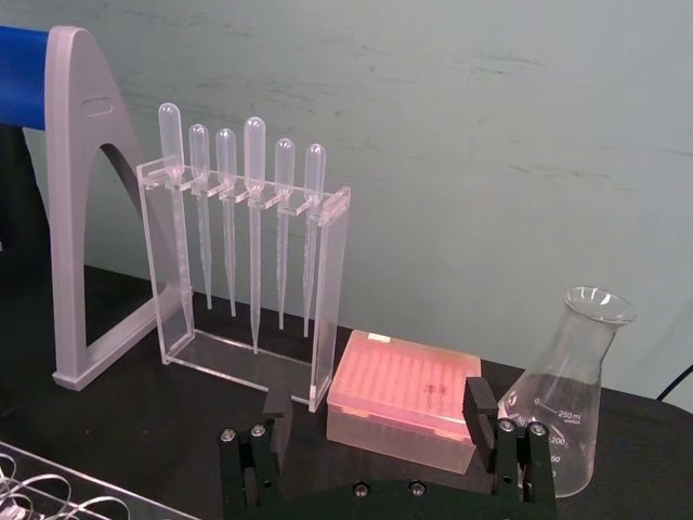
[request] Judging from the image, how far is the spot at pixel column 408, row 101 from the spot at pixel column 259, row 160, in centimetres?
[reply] roughly 39.5 cm
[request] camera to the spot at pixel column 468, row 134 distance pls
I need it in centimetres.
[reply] roughly 62.4 cm
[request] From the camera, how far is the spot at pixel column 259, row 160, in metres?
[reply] roughly 0.299 m
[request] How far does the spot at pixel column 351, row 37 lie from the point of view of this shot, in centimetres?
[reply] roughly 61.0 cm
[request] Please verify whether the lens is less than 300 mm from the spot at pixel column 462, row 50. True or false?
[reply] false
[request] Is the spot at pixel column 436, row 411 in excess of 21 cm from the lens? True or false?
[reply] true
